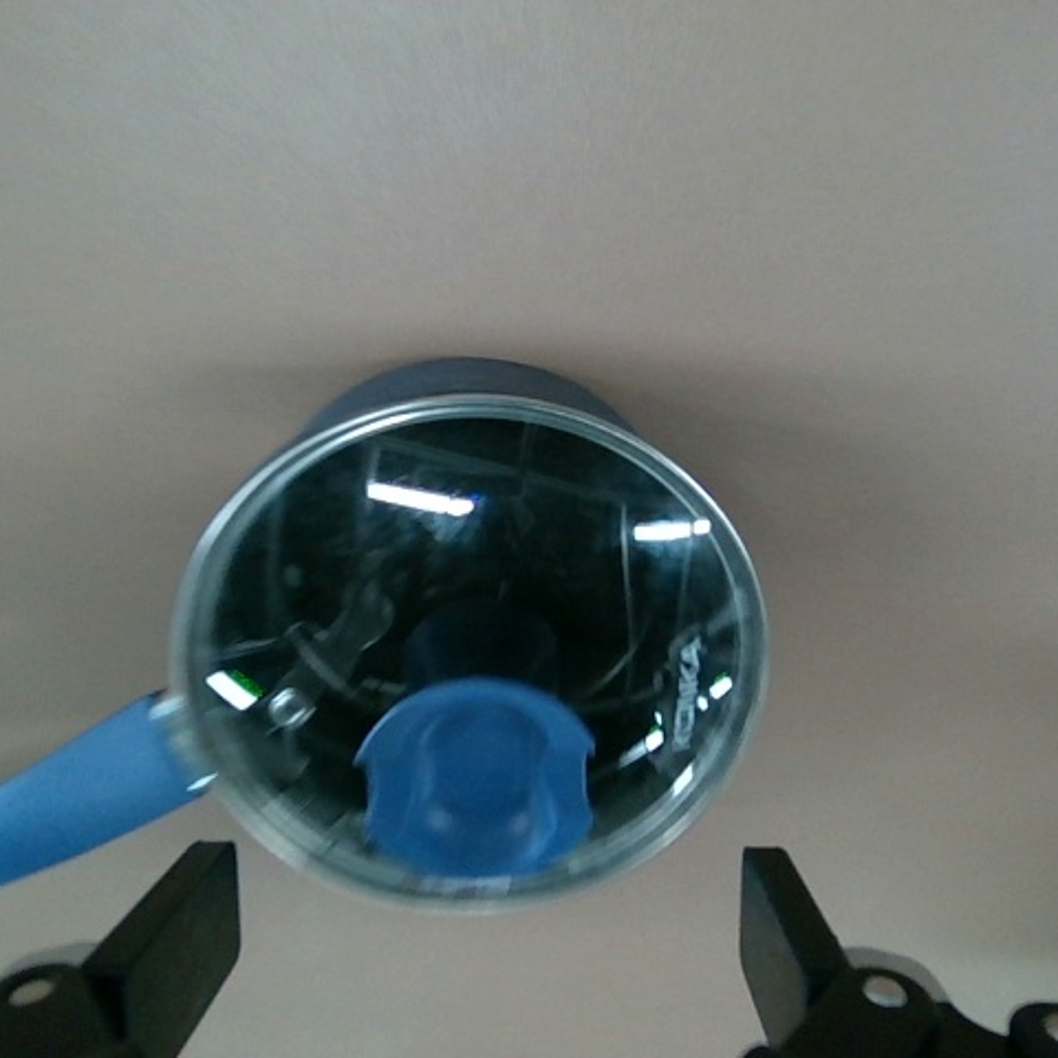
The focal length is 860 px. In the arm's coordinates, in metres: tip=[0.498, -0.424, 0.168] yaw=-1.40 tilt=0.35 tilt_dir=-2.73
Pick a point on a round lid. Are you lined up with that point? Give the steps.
Round lid: at (499, 556)
Where the gripper would land: (486, 711)
Offset right in the image ≈ 0.006 m
Offset up in the image ≈ 0.008 m
Image right, in the arm's axes = (cos(yaw), sin(yaw)) = (cos(-1.40), sin(-1.40)) = (0.170, -0.985)
Image up, in the arm's axes = (-sin(yaw), cos(yaw)) = (0.985, 0.170)
Move = offset right × image right + offset up × image up = 0.006 × (0.170, -0.985) + 0.008 × (0.985, 0.170) = (0.009, -0.005) m
Target = tip + move = (0.498, -0.424) + (0.009, -0.005) = (0.507, -0.429) m
Distance to move = √(0.009² + (-0.005)²) = 0.010 m
Lined up (within 0.02 m)? 0.010 < 0.02, so yes
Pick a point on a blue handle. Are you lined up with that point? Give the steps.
Blue handle: at (106, 783)
Where the gripper would land: (486, 711)
Offset right in the image ≈ -0.117 m
Offset up in the image ≈ -0.049 m
Image right, in the arm's axes = (cos(yaw), sin(yaw)) = (cos(-1.40), sin(-1.40)) = (0.170, -0.985)
Image up, in the arm's axes = (-sin(yaw), cos(yaw)) = (0.985, 0.170)
Move = offset right × image right + offset up × image up = -0.117 × (0.170, -0.985) + (-0.049) × (0.985, 0.170) = (-0.068, 0.107) m
Target = tip + move = (0.498, -0.424) + (-0.068, 0.107) = (0.430, -0.317) m
Distance to move = √((-0.068)² + 0.107²) = 0.127 m
Lined up (within 0.02 m)? 0.127 ≥ 0.02, so no
